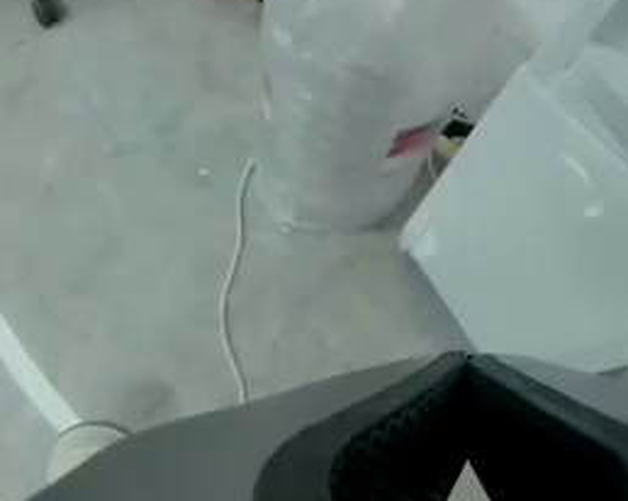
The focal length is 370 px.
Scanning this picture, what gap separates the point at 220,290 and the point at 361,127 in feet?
1.00

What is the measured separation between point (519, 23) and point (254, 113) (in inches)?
19.43

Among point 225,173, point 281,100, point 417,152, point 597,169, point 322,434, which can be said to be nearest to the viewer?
point 322,434

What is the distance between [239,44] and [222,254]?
0.47 metres

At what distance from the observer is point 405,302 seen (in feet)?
1.86

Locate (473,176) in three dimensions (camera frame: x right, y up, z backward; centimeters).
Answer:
(17.5, 8.1, -37.8)

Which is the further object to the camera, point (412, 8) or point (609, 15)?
point (412, 8)

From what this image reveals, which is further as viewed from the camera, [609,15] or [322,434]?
[609,15]

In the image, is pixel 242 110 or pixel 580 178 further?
pixel 242 110

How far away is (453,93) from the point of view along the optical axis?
0.36 m

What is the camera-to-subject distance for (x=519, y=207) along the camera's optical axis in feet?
1.11

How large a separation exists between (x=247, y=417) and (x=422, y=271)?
0.54 m

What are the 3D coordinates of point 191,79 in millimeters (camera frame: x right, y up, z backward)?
(-252, 313, -689)

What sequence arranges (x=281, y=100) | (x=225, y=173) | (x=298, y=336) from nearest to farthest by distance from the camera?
(x=281, y=100), (x=298, y=336), (x=225, y=173)

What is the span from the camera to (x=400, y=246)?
1.942 feet

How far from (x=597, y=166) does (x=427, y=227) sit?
0.897ft

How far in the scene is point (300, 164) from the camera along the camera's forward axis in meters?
0.48

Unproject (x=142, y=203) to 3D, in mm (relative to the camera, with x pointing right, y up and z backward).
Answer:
(-264, 64, -583)

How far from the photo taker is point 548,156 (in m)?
0.28

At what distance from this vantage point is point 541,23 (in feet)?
1.33

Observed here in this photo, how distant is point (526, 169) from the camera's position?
30.8cm

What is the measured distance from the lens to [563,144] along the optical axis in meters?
0.26

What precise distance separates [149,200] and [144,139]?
4.63 inches
